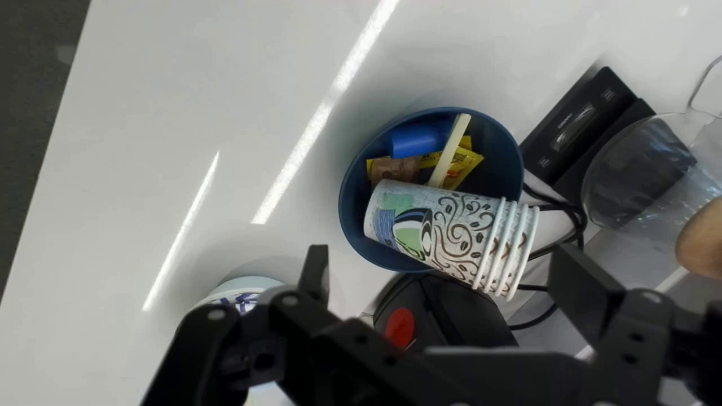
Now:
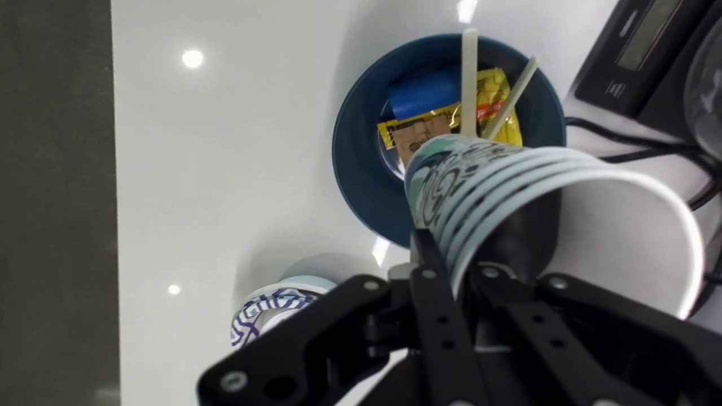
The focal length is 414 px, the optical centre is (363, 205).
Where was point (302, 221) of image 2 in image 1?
[264, 227]
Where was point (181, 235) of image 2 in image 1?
[117, 228]
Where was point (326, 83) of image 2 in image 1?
[328, 108]
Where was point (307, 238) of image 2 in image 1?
[264, 242]
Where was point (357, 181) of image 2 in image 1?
[348, 206]
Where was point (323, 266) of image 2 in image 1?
[276, 267]
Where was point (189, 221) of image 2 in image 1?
[132, 214]
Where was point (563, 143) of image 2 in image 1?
[516, 197]
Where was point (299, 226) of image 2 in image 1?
[259, 231]
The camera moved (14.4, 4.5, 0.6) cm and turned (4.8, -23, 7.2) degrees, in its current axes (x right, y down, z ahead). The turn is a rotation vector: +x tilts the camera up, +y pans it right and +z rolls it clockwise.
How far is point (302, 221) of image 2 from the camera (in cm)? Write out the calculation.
Match in image 1: (264, 227)
Lens distortion: small
Without the rotation = (264, 227) rotated by (-4.8, 23, -7.2) degrees = (438, 264)
Disparity in x = 438 - 302 = 136 px
Pixels from centre = 438 - 363 = 75 px
Depth = (focal length × move right - pixels from centre × move ahead) / disparity = (414 × 14.4 - 75 × 0.6) / 136 = (5961.6 - 45) / 136 = 5916.6 / 136 = 43.5 cm
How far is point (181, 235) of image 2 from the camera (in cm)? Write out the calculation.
Match in image 1: (117, 228)
Lens distortion: small
Without the rotation = (117, 228) rotated by (-4.8, 23, -7.2) degrees = (311, 275)
Disparity in x = 311 - 181 = 130 px
Pixels from centre = 311 - 363 = -52 px
Depth = (focal length × move right - pixels from centre × move ahead) / disparity = (414 × 14.4 - (-52) × 0.6) / 130 = (5961.6 - (-31.2)) / 130 = 5992.8 / 130 = 46.1 cm
